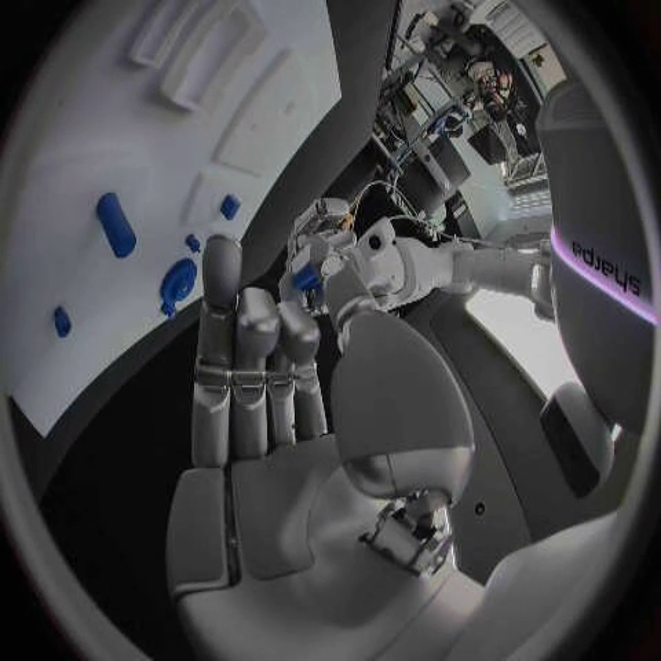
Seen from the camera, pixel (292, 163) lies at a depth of 27 centimeters.
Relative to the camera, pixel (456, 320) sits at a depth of 208 centimeters.
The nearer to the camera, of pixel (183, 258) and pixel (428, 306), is pixel (183, 258).
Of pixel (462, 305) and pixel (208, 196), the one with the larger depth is pixel (462, 305).
